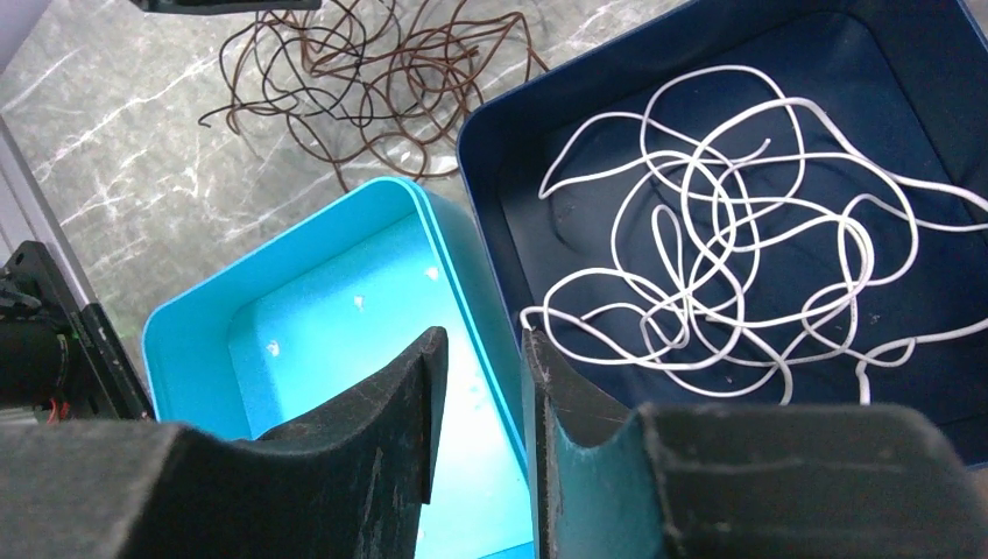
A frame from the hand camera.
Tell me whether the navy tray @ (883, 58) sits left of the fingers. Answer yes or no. no
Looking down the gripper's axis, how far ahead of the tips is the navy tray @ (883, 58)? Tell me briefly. The gripper's remaining advance to be level with the navy tray @ (883, 58) is 130 mm.
